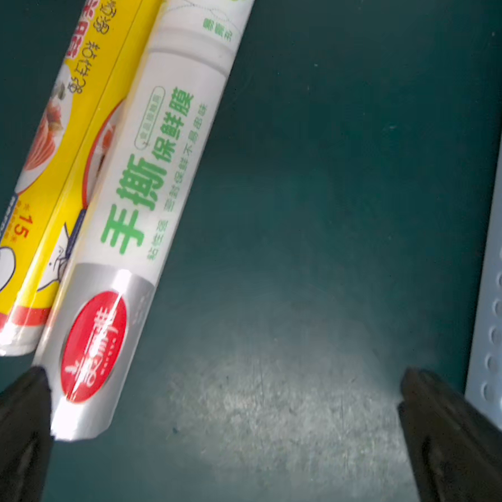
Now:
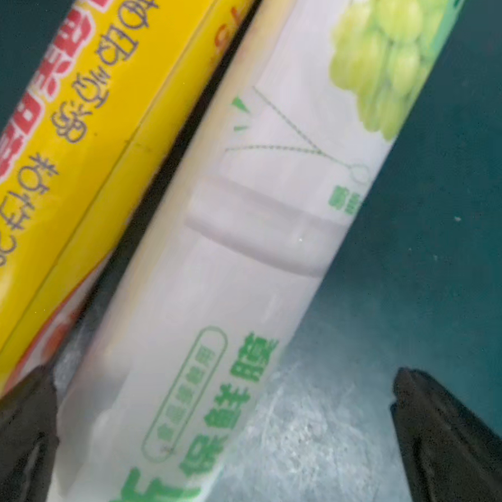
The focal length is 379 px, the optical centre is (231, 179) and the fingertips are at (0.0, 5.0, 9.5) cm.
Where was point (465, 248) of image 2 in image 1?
[321, 78]
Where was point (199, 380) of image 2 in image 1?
[155, 109]
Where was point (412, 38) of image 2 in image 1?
out of view
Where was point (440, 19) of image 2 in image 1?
out of view
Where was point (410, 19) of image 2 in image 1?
out of view
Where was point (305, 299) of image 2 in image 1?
[215, 86]
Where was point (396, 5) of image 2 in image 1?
out of view
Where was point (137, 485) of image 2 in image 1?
[134, 161]
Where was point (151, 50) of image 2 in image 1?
out of view
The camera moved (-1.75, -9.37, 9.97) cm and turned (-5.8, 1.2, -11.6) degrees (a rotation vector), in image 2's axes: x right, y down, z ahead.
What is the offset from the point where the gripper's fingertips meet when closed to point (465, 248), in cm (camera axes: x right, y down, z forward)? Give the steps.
Match in image 1: (321, 78)
Lens distortion: small, but non-square pixels can throw off triangulation
Depth ≈ 13.6 cm
Right of the camera ≈ 8.4 cm
Down from the camera ≈ 2.3 cm
From the fingertips = (right, down, depth) − fingertips = (8.4, 2.3, 13.6) − (0.0, 5.0, 9.5) = (8.4, -2.7, 4.1) cm
Would closing now pinch that exact spot? no
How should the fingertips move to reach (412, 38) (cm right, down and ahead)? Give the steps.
Match in image 1: out of view, so can't triangulate
Depth ≈ 8.4 cm
Right of the camera ≈ 4.0 cm
Down from the camera ≈ -2.9 cm
From the fingertips = (right, down, depth) − fingertips = (4.0, -2.9, 8.4) − (0.0, 5.0, 9.5) = (4.0, -7.9, -1.1) cm
Would closing now pinch that exact spot? no
